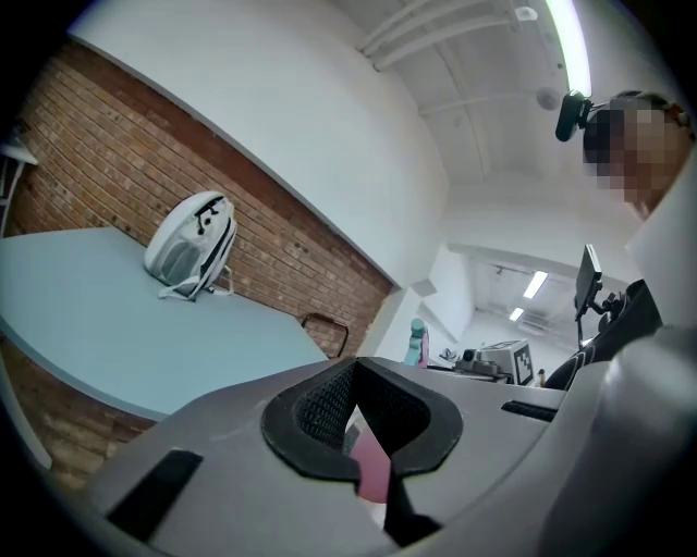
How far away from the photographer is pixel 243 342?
0.49 meters

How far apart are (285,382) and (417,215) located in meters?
1.77

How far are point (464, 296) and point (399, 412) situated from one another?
449.7 cm

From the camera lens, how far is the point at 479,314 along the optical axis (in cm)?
511.5

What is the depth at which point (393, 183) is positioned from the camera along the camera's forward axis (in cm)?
124.5

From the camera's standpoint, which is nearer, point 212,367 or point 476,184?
point 212,367

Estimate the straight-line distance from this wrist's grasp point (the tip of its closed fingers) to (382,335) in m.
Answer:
1.61

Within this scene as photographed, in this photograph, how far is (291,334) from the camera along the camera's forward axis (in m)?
0.80

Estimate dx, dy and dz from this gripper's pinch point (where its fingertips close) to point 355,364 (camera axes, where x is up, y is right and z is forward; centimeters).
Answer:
(-0.4, -0.6, -0.9)

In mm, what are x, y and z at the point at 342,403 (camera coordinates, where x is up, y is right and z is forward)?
(-76, -6, 85)

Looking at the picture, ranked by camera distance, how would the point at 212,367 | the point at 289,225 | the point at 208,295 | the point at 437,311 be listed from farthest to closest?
the point at 437,311
the point at 289,225
the point at 208,295
the point at 212,367

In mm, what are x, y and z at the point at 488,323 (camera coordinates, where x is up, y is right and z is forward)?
(-1652, 4898, 4790)

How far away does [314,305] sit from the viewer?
3.964 ft

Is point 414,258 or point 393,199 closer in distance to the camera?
point 393,199

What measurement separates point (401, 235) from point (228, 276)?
1.37 metres

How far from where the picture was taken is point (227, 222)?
526mm

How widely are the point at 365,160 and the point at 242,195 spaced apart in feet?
2.76

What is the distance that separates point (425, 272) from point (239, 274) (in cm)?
158.3

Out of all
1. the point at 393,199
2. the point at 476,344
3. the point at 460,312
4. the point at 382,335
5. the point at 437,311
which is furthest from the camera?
the point at 476,344

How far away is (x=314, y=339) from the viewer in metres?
1.28

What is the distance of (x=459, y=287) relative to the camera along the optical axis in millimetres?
3050

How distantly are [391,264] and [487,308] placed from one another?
5.77 metres

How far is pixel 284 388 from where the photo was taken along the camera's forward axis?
0.214 ft

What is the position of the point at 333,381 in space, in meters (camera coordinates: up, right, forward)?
(-0.057, -0.010, 0.081)

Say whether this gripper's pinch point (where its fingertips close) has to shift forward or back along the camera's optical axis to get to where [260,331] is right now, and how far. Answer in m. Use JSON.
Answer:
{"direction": "forward", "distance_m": 0.531}

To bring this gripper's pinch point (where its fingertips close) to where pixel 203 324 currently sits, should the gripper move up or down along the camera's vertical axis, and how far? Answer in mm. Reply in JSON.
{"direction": "down", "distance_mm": 99}

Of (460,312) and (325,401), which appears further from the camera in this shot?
(460,312)
